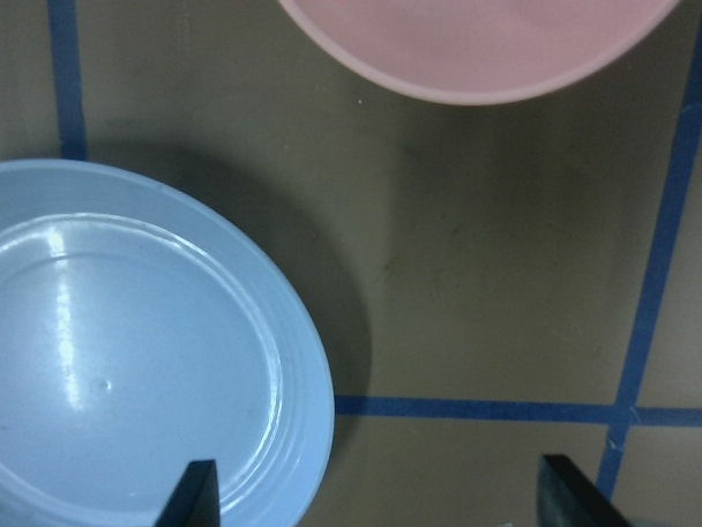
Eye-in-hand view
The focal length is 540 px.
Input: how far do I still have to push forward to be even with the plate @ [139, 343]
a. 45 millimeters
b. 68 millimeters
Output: b
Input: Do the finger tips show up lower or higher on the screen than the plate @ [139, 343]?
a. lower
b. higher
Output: a
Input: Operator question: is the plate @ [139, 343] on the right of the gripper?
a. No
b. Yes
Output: a
